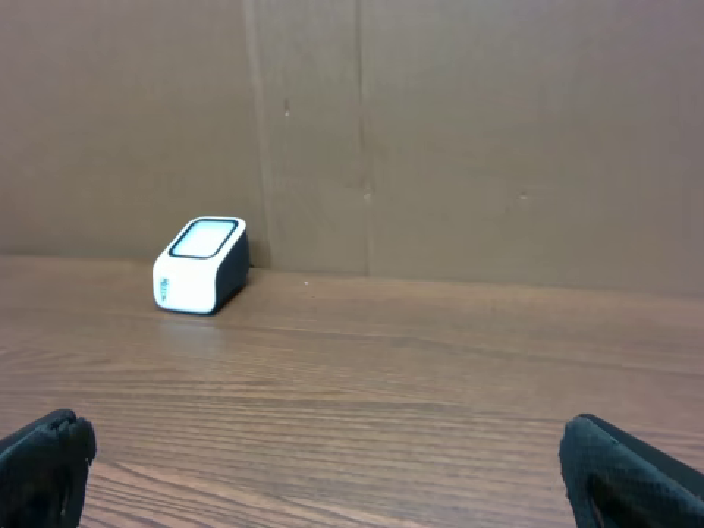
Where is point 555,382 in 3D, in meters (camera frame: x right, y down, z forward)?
(0.181, 0.105, 0.429)

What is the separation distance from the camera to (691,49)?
18.92 inches

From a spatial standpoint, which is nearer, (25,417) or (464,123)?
(25,417)

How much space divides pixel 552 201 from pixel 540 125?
0.091 m

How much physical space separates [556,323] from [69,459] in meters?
0.514

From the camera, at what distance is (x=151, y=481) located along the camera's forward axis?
340mm

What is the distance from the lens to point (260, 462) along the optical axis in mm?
354

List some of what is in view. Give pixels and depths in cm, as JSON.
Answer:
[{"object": "brown cardboard wall", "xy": [458, 132], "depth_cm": 57.0}]

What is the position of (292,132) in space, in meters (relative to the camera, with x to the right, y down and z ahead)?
(-0.078, -0.173, 0.623)

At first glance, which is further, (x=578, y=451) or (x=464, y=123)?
(x=464, y=123)

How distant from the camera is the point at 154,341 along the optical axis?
0.525 m

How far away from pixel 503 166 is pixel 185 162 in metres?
0.441

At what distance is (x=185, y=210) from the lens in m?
0.719

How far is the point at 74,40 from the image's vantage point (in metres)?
0.669

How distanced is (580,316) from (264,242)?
423mm

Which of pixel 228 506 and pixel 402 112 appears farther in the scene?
pixel 402 112

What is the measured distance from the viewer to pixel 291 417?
39.9 cm

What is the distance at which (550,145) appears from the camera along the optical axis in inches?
21.62
